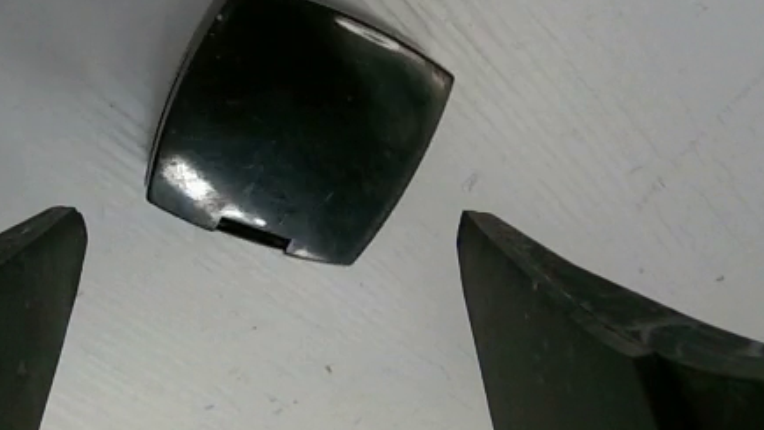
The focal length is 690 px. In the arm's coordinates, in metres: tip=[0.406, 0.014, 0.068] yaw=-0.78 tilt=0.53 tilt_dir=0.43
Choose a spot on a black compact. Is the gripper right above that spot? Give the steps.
Black compact: pixel (299, 118)
Going straight down, the gripper lands at: (247, 166)
Error right in the image ≈ 0.014 m
Error up in the image ≈ 0.013 m
Image right, in the arm's axes = (cos(yaw), sin(yaw)) = (cos(-0.78), sin(-0.78)) = (0.711, -0.703)
Image up, in the arm's axes = (-sin(yaw), cos(yaw)) = (0.703, 0.711)
Move = error right * image right + error up * image up = 0.014 * (0.711, -0.703) + 0.013 * (0.703, 0.711) = (0.019, -0.001) m
Goal = tip + move = (0.406, 0.014) + (0.019, -0.001) = (0.425, 0.013) m
Distance to move = sqrt(0.019^2 + (-0.001)^2) = 0.019 m
Lined up (within 0.02 m)? 0.019 < 0.02, so yes
